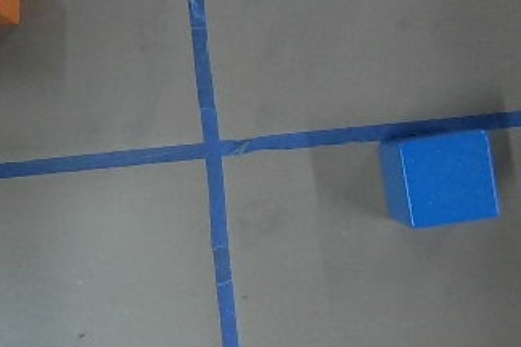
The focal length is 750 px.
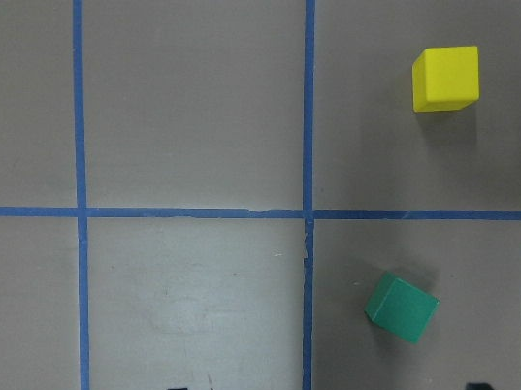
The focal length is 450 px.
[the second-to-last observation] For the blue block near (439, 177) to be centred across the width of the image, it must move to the left.
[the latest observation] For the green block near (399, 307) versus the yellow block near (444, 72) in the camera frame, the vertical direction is down.
